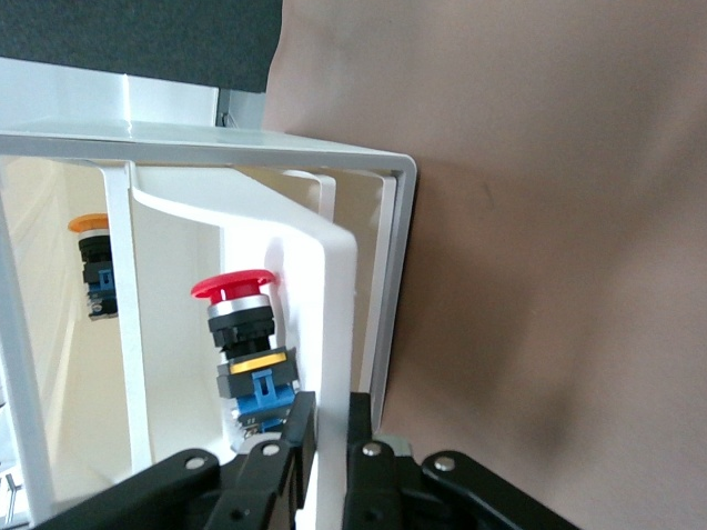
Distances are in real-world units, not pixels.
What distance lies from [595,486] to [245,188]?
0.251 meters

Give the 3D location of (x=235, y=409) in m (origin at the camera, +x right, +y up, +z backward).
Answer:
(-0.049, -0.061, -0.180)

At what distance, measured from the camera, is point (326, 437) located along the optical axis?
15.1 centimetres

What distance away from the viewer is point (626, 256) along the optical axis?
21.5 centimetres

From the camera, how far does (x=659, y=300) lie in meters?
0.202

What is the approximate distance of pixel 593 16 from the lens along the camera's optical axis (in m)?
0.225

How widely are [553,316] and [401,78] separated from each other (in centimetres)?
24.3

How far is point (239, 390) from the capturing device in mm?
180

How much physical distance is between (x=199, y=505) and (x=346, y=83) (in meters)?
0.441

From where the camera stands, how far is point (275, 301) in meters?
0.213

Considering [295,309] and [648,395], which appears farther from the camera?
[648,395]

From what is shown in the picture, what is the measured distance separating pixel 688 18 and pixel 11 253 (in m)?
0.364

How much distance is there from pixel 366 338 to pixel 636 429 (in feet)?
0.750

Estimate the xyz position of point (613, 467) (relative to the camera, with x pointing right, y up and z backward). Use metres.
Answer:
(0.139, -0.108, -0.225)

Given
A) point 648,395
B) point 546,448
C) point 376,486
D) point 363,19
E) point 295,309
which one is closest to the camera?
point 376,486

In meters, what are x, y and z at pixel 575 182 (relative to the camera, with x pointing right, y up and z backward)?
(0.124, 0.046, -0.238)

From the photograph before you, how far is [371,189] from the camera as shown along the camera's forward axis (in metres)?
0.366

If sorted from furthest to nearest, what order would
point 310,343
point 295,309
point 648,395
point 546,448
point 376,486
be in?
point 546,448 > point 648,395 > point 295,309 > point 310,343 > point 376,486

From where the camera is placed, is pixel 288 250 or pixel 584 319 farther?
pixel 584 319

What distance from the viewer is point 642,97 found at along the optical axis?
20.5 centimetres

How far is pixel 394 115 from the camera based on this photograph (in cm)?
38.9

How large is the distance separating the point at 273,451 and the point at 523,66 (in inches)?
10.28
